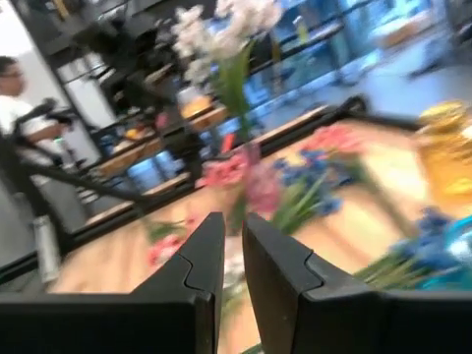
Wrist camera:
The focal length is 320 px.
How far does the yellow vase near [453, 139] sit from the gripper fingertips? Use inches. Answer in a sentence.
Distance is 13.0 inches.
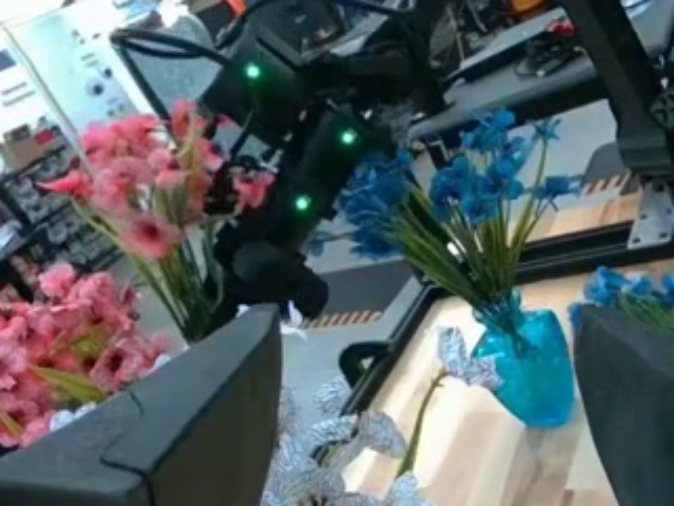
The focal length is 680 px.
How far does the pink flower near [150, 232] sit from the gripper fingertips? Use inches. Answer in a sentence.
Distance is 14.0 inches.
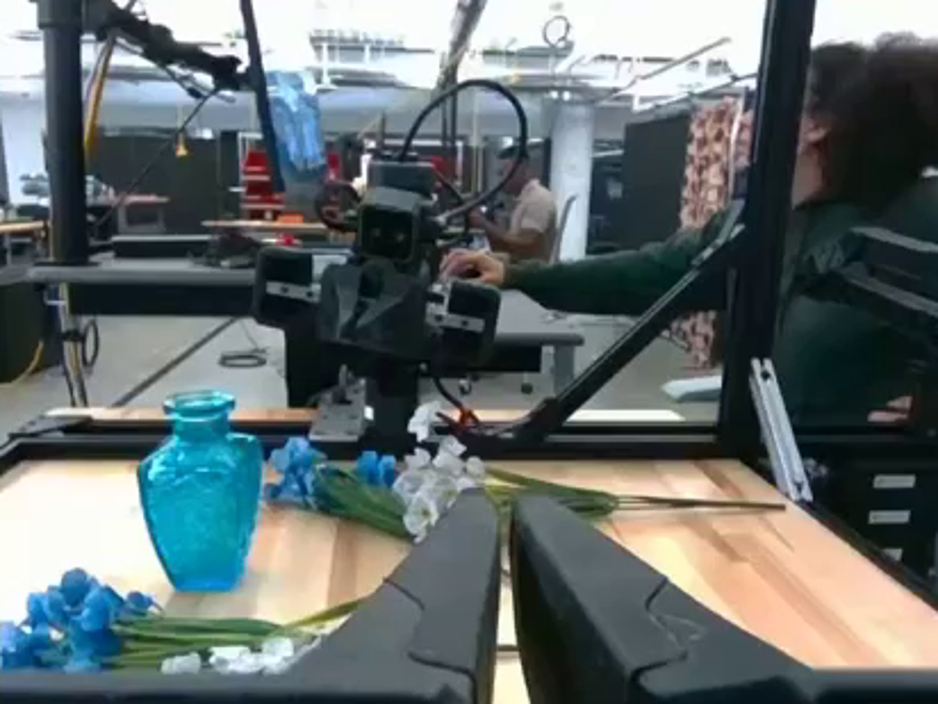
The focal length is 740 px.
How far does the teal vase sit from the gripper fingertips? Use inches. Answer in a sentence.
Distance is 15.6 inches.
